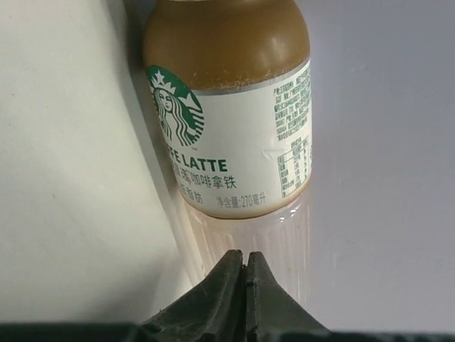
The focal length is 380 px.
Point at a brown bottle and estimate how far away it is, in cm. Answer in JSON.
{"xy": [225, 45], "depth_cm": 9.8}
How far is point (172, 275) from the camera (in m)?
0.143
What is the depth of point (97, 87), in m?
0.094
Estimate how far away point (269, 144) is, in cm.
11.7
